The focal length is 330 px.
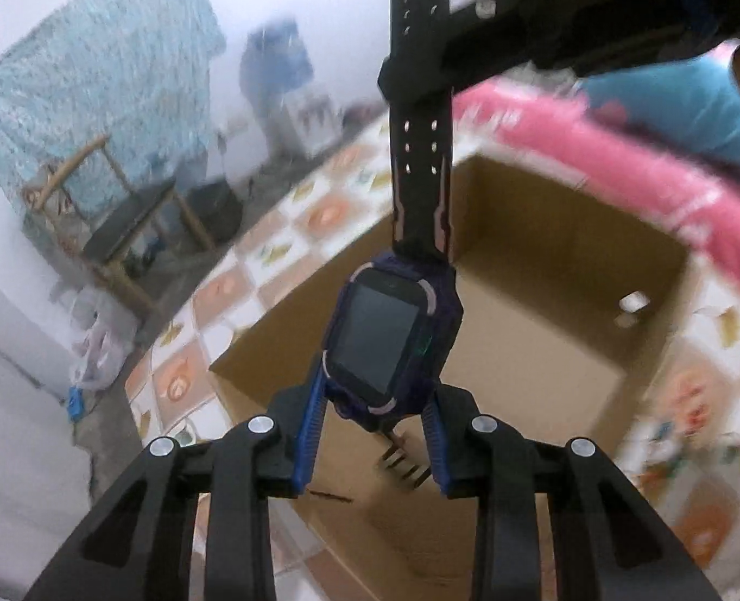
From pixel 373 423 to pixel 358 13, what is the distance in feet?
6.921

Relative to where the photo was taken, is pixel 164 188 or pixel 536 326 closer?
pixel 536 326

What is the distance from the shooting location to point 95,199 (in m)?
1.184

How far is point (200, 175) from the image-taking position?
1510mm

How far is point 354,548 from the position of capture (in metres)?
0.150

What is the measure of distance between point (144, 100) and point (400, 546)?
1.793m

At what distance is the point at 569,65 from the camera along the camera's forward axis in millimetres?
72

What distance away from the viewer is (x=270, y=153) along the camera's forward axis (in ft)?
5.628

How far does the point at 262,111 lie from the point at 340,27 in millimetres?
666

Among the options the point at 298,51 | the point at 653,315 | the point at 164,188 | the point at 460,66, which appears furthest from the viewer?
the point at 298,51

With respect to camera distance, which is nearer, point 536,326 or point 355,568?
point 355,568

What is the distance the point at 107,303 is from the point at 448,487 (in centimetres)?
154.7

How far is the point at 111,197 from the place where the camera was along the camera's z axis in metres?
1.241

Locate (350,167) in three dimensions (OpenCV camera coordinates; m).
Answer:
(-0.032, -0.218, 0.517)

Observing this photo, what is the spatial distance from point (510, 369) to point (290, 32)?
1629mm

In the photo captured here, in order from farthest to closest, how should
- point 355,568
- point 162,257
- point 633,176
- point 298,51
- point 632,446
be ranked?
1. point 162,257
2. point 298,51
3. point 633,176
4. point 632,446
5. point 355,568

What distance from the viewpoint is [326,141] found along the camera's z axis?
5.409 ft

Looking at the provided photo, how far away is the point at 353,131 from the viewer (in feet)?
5.654

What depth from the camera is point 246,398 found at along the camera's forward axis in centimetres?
24.5

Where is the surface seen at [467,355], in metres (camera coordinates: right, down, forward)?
(0.088, 0.051, 0.290)

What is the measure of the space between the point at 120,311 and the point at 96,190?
663 millimetres

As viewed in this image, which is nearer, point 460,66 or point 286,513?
point 460,66

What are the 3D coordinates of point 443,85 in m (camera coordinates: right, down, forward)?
(0.019, -0.055, 0.071)
